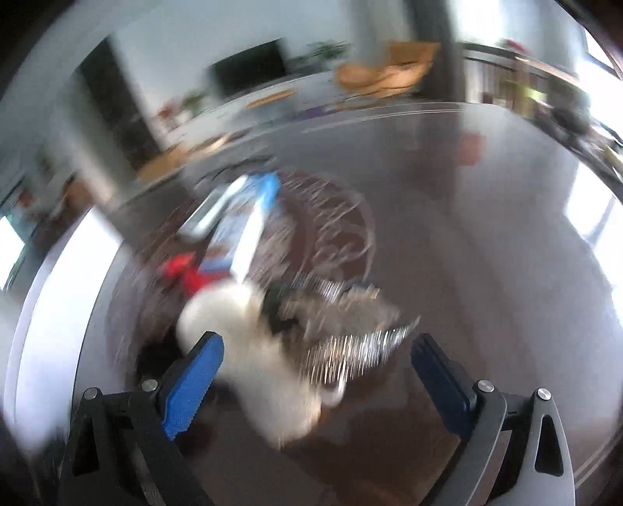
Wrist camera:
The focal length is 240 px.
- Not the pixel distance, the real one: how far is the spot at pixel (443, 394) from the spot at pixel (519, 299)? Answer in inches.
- roughly 5.2 inches
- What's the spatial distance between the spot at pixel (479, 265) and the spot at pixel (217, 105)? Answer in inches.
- Straight line: 119.6 inches.
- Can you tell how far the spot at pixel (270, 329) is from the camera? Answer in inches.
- It's roughly 5.5 inches from the lens.
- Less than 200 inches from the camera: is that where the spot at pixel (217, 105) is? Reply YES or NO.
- YES
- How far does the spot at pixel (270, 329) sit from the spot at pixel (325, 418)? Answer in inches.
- 2.7 inches
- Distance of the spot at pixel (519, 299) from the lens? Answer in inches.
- I'd estimate 5.5 inches.
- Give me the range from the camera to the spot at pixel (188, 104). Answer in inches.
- 84.4 inches or so.
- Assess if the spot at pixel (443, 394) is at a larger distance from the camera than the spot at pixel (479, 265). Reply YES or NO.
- NO
